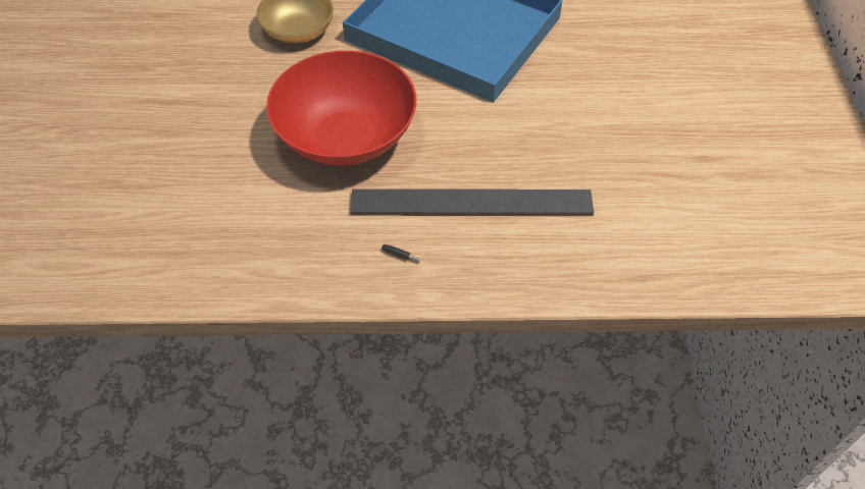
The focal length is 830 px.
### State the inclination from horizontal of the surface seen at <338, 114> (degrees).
3 degrees

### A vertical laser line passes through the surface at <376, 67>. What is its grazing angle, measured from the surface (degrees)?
23 degrees

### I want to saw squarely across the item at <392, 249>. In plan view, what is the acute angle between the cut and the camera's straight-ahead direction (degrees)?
24 degrees

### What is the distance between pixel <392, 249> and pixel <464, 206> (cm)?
10.2cm

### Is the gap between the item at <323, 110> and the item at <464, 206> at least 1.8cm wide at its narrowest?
Yes

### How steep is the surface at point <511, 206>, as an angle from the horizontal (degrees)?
0 degrees

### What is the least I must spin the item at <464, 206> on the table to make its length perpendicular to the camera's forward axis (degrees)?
0 degrees

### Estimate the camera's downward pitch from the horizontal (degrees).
54 degrees

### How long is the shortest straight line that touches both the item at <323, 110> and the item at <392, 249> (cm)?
10.2cm

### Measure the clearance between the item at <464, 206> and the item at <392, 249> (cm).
4.4cm

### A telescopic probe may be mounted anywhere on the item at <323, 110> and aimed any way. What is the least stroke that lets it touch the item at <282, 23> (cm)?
7.6cm

